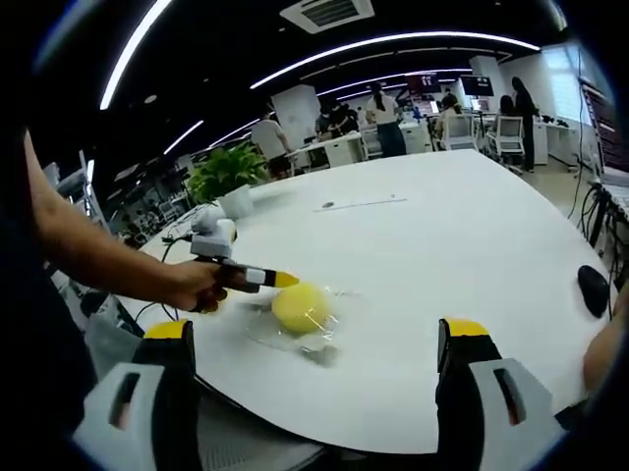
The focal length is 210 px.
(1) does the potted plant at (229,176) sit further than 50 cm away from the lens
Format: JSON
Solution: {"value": true}
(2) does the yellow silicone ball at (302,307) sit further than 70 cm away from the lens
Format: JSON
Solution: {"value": false}
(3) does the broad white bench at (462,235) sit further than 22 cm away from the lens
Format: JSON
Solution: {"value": true}
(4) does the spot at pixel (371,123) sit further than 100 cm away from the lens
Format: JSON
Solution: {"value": true}
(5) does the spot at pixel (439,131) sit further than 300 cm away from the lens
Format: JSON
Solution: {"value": false}
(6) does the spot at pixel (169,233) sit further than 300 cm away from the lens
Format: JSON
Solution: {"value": false}
